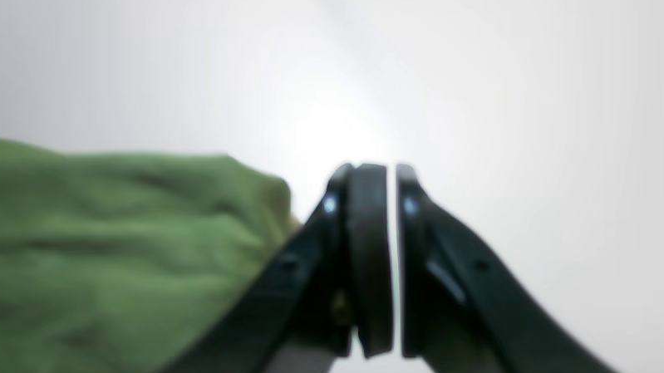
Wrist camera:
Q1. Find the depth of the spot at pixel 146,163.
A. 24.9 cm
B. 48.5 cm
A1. A.

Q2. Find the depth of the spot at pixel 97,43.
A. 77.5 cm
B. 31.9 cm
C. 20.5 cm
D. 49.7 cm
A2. B.

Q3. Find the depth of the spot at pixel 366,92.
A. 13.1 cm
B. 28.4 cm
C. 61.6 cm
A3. B.

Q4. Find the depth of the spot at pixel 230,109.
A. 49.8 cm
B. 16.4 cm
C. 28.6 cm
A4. C.

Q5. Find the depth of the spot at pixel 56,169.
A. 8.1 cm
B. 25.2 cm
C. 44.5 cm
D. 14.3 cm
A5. B.

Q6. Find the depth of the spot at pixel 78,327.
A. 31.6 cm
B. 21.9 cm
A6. B.

